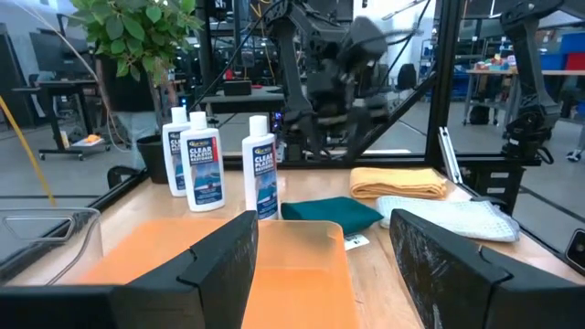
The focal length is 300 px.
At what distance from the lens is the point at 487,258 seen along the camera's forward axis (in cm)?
6.8

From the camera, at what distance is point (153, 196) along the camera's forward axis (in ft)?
2.016

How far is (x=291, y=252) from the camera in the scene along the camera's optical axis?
37.8cm

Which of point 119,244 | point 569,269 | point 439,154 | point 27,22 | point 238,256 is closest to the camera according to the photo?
point 238,256

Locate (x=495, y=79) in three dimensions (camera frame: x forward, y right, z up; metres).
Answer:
(4.688, 3.212, 1.416)

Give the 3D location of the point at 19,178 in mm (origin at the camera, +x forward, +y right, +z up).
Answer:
(3150, -2955, -118)

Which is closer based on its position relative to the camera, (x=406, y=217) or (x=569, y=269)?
(x=406, y=217)

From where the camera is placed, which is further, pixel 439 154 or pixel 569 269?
pixel 439 154

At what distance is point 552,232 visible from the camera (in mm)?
1999

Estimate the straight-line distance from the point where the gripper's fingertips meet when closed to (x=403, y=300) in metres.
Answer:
0.284

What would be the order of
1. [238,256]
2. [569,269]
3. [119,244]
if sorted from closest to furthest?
[238,256] < [119,244] < [569,269]

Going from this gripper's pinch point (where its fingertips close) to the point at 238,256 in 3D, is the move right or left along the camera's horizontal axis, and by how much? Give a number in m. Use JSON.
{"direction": "left", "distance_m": 0.026}

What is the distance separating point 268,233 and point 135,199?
37.2 cm

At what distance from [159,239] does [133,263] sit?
3.8 cm

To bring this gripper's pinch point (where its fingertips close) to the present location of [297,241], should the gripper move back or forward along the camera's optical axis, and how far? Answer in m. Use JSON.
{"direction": "forward", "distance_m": 0.264}

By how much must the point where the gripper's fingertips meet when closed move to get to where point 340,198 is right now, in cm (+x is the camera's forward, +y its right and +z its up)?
(42.6, 7.2, -3.7)

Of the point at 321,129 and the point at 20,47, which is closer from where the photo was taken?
the point at 321,129

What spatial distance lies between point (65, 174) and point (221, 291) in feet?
13.338

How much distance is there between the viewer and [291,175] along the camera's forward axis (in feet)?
2.403

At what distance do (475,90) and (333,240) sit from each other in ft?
18.296

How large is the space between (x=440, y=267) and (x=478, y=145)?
4165 mm

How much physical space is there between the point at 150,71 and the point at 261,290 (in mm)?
508

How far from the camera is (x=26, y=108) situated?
4.133 m

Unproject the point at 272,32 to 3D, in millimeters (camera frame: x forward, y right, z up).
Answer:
(703, -52, 322)

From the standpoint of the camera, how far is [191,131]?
0.505 m

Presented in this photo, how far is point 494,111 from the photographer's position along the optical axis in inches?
189.04

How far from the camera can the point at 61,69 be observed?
3618 mm
